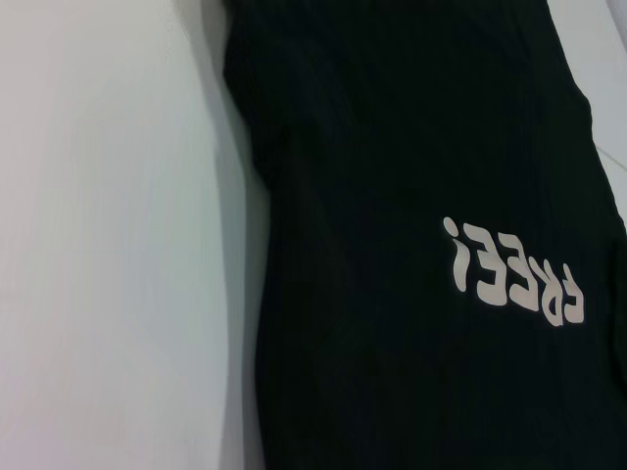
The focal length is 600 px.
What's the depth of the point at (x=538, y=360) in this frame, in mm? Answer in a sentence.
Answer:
The point at (x=538, y=360) appears at a camera distance of 374 millimetres.
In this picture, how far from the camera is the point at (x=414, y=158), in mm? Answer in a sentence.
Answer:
The distance from the camera to the point at (x=414, y=158) is 359 millimetres.
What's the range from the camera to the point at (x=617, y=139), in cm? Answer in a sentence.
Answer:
Seen from the camera, the point at (x=617, y=139) lies at a depth of 74.2 centimetres.
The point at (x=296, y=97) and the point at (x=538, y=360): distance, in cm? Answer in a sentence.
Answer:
Between the point at (x=296, y=97) and the point at (x=538, y=360), the distance is 23.1 centimetres.
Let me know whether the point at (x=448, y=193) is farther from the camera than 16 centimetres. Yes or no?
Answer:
yes
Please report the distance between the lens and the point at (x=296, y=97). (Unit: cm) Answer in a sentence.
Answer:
The distance from the camera to the point at (x=296, y=97) is 26.5 centimetres.
